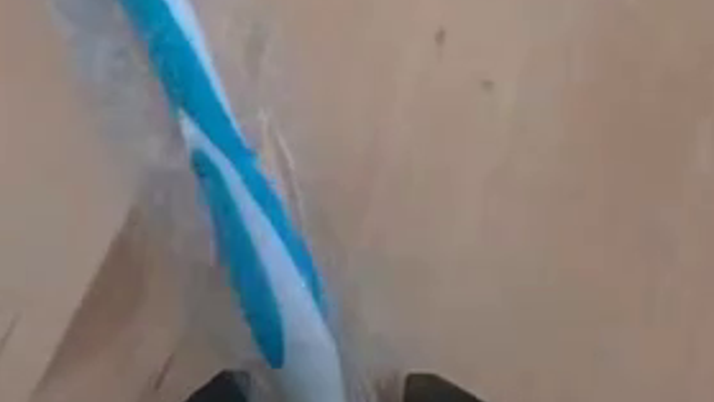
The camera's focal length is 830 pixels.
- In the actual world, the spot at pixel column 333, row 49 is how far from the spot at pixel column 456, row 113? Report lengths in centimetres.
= 2.0
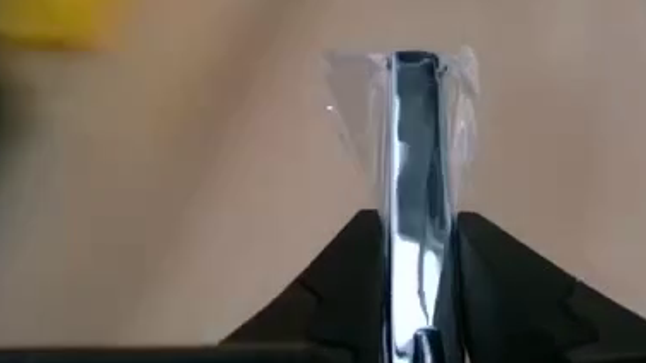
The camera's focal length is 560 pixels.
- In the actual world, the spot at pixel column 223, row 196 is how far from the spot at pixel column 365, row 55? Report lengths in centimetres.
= 7.6
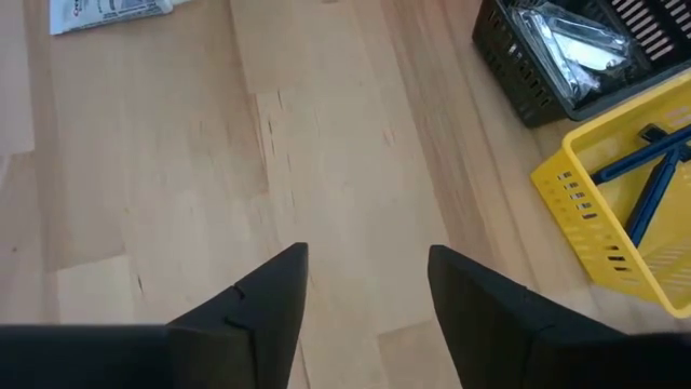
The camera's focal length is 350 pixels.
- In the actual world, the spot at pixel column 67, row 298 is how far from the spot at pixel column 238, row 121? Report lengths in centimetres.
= 14.8
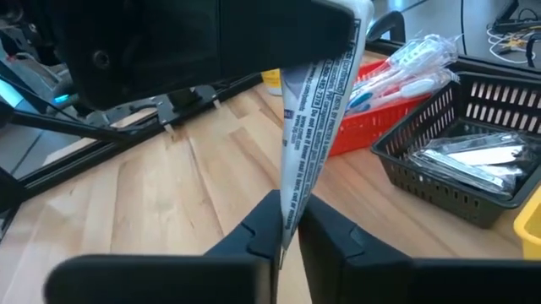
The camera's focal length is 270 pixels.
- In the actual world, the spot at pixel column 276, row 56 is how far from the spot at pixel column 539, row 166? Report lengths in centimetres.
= 22.8
